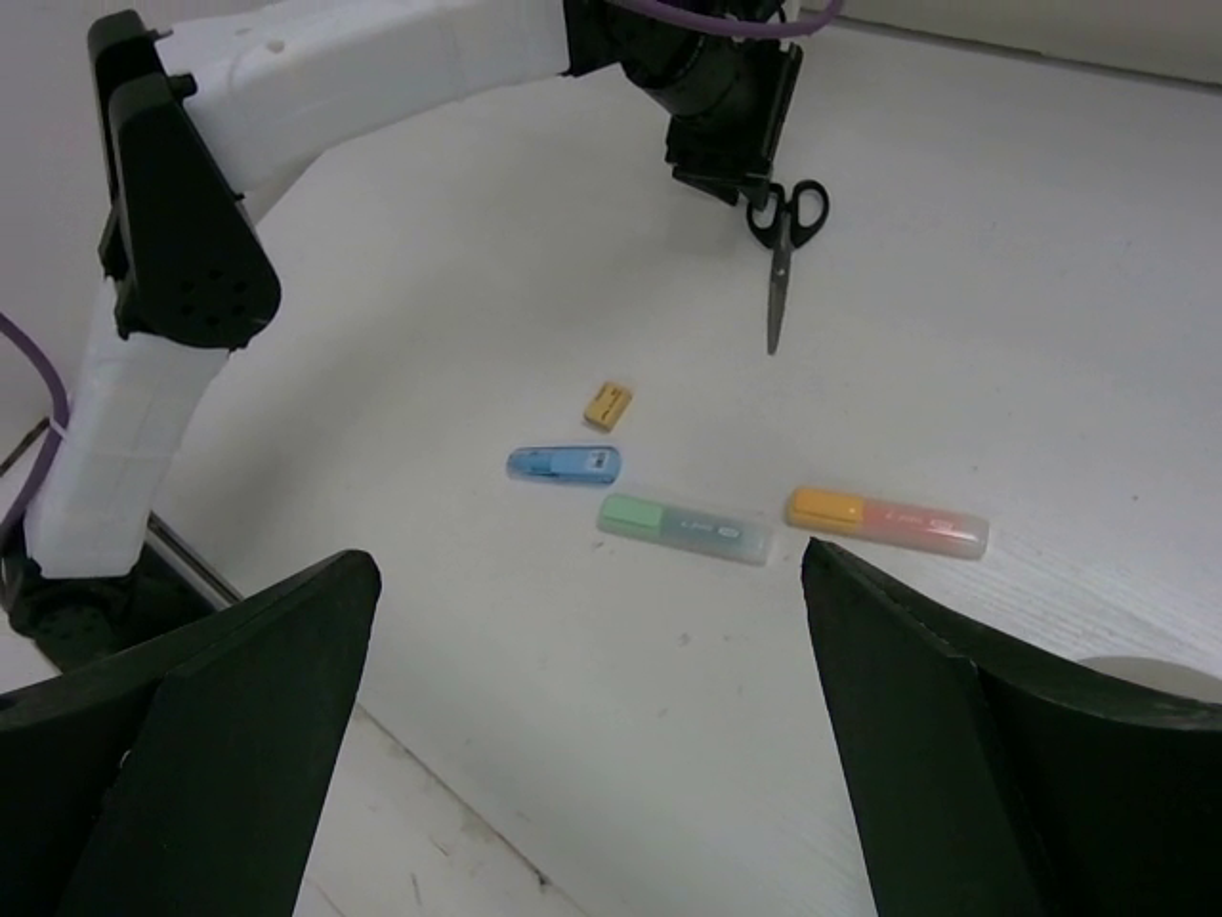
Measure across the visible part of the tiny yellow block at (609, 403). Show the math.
Physical size ≈ 3.6 cm
Opposite edges: (594, 426), (621, 387)
Size in the image = √((621 − 594)² + (426 − 387)²) = 47 px
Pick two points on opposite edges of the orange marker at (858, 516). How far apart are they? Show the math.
Physical size ≈ 11.6 cm
Opposite edges: (789, 503), (986, 541)
Size in the image = √((986 − 789)² + (541 − 503)²) = 201 px
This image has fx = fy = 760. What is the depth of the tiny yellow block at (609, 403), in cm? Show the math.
Depth = focal length × physical size / size in the image = 760 × 3.6 / 47 = 58.2 cm
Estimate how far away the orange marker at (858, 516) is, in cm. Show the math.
Depth = focal length × physical size / size in the image = 760 × 11.6 / 201 = 43.9 cm
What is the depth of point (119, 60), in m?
0.326
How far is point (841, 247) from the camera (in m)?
0.567
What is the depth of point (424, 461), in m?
0.591
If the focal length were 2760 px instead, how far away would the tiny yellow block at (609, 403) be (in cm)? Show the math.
Depth = focal length × physical size / size in the image = 2760 × 3.6 / 47 = 211.4 cm
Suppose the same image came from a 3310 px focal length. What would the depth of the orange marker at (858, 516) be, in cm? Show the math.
Depth = focal length × physical size / size in the image = 3310 × 11.6 / 201 = 191.0 cm
